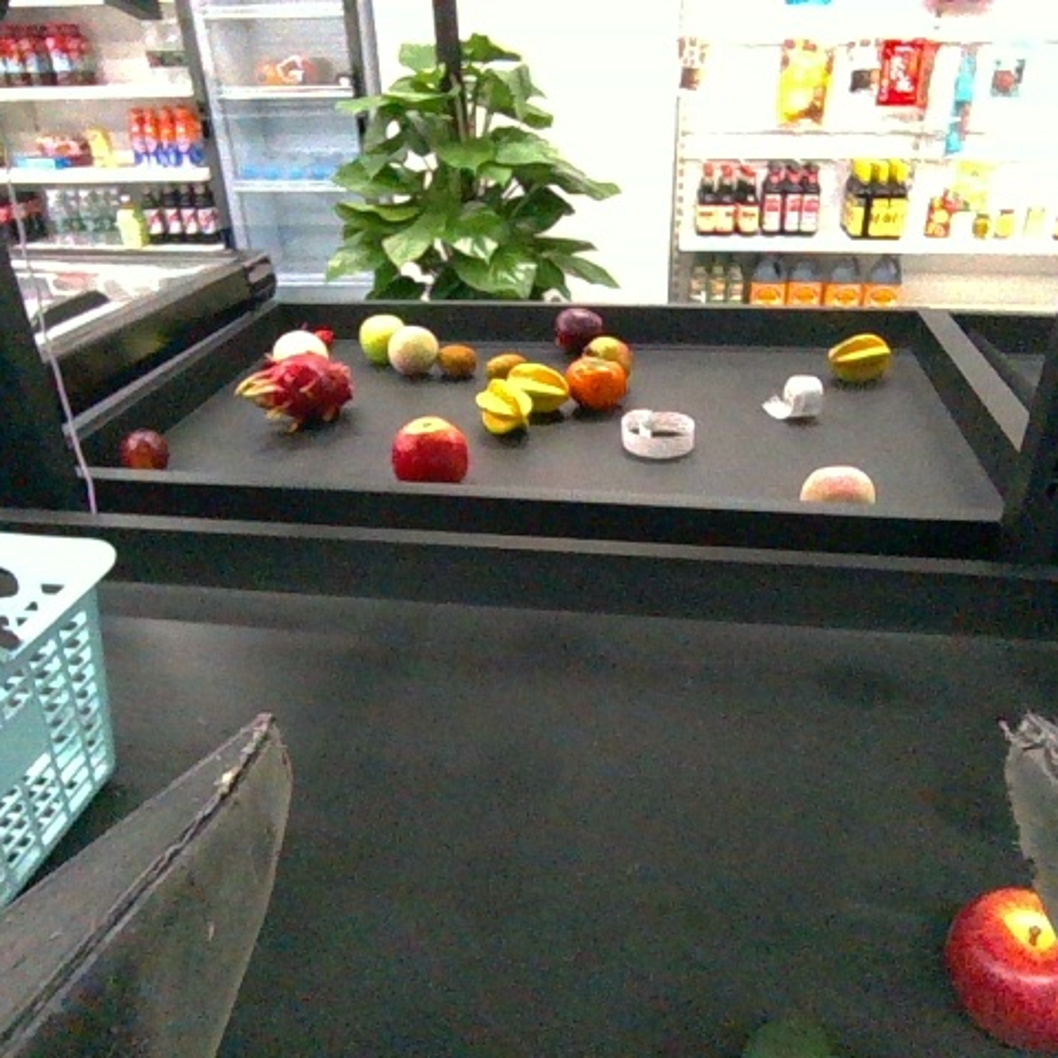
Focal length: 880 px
Project the centers of the tape roll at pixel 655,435 and the dragon fruit at pixel 303,386 onto the image's horizontal axis. Which end of the resulting interval, left or right, comes from the dragon fruit at pixel 303,386? Answer: Left
Which side of the dragon fruit at pixel 303,386 is the inner side, facing the tape roll, in the image, left or right? Answer: Right
